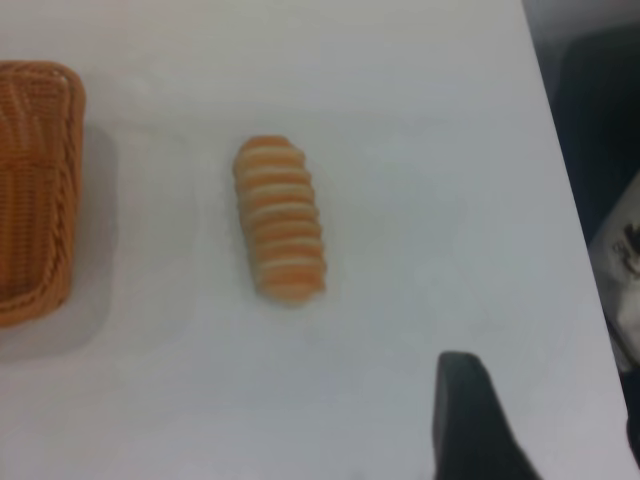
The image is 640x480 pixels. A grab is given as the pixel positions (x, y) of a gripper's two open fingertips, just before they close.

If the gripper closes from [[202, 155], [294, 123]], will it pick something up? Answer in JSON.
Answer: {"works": false, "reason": "slips"}

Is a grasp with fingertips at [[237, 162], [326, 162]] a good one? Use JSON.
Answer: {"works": false, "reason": "off_balance"}

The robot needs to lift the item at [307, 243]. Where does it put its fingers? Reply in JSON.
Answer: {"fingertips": [[228, 230], [329, 216]]}

